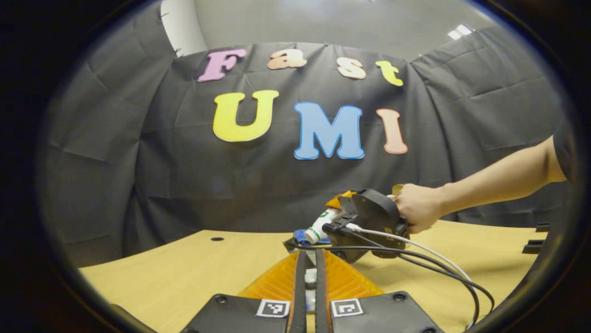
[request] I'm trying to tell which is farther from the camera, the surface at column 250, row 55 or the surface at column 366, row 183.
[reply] The surface at column 250, row 55 is the more distant one.
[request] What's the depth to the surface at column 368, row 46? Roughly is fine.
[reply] 107 cm, roughly.
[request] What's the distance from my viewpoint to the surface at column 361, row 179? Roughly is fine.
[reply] Approximately 85 cm.
